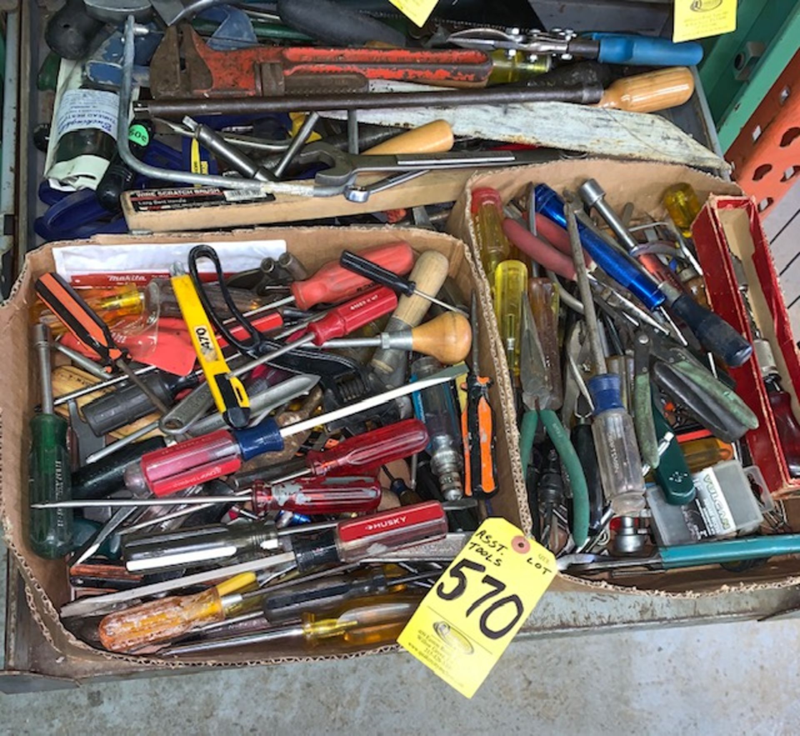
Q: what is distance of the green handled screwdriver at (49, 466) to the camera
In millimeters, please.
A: Around 989 mm.
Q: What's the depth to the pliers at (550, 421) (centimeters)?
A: The camera is 103.3 cm from the pliers at (550, 421).
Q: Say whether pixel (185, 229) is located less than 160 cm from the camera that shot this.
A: Yes
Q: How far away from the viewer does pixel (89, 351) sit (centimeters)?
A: That's 106.5 cm.
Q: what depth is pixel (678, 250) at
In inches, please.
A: 46.6 in, roughly.
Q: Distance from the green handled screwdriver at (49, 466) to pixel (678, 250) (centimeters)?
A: Approximately 59.4 cm.
